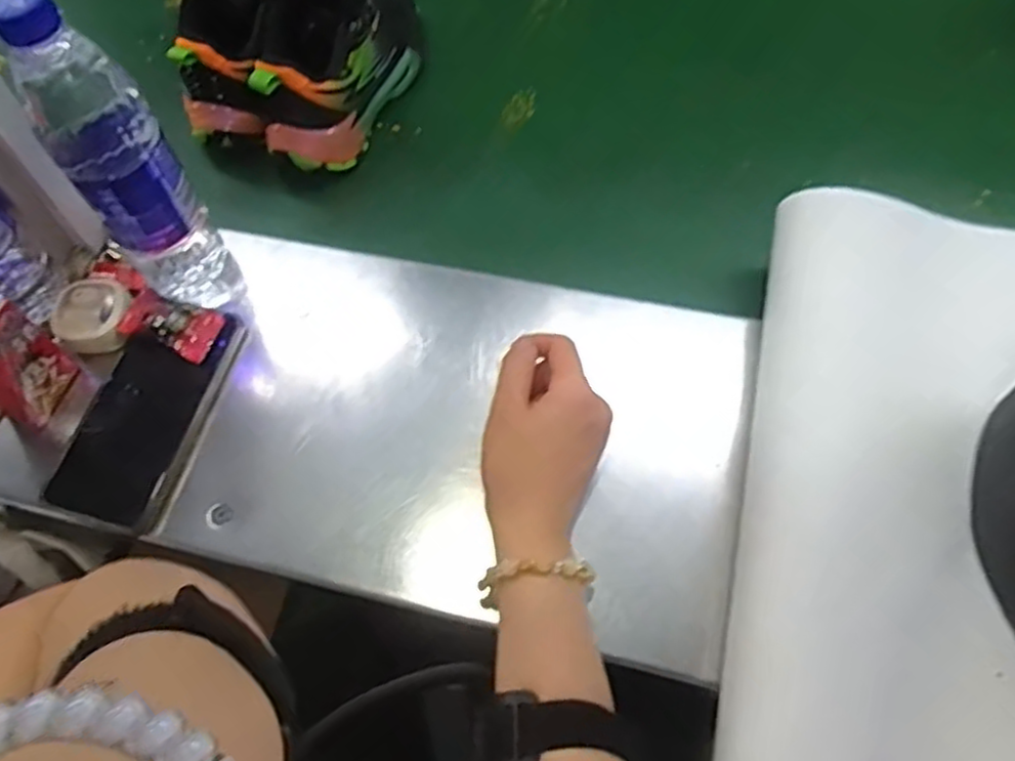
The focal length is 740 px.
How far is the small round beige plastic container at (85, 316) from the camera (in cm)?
52.7
